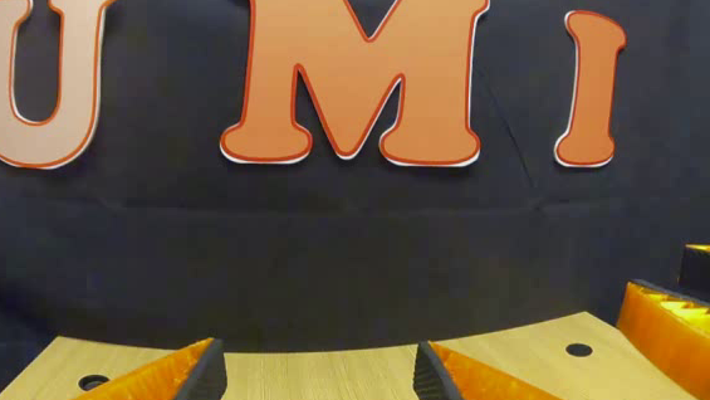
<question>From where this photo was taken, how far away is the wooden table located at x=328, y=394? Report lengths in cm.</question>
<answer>Relative to the camera, the wooden table located at x=328, y=394 sits at a depth of 60.1 centimetres.</answer>
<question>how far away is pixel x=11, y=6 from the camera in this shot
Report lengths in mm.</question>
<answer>The range from the camera to pixel x=11, y=6 is 392 millimetres.</answer>
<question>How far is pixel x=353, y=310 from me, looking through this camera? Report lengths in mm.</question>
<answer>The estimated depth of pixel x=353, y=310 from the camera is 677 millimetres.</answer>
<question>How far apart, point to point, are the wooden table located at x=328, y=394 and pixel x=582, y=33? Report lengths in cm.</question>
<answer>The direct distance between the wooden table located at x=328, y=394 and pixel x=582, y=33 works out to 82.0 centimetres.</answer>
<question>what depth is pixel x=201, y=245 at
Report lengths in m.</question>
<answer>The estimated depth of pixel x=201, y=245 from the camera is 0.589 metres.</answer>
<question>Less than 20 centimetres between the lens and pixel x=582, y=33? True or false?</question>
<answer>false</answer>
